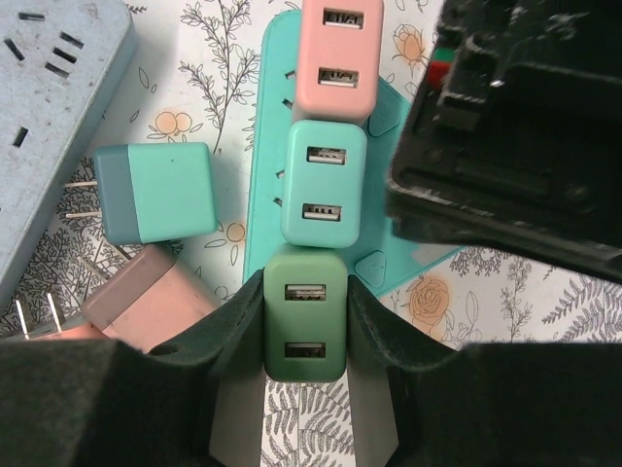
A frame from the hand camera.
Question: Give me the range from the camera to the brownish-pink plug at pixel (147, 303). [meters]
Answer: 0.16 meters from the camera.

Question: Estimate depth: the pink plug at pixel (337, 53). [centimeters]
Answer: That's 11 centimeters.

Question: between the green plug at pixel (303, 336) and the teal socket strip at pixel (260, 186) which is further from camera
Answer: It would be the teal socket strip.

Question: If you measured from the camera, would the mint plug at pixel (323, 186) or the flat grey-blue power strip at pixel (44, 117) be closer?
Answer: The mint plug is closer to the camera.

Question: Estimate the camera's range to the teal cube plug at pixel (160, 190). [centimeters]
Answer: 16 centimeters, roughly.

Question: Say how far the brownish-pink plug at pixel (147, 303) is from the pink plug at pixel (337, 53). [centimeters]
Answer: Estimated: 12 centimeters.

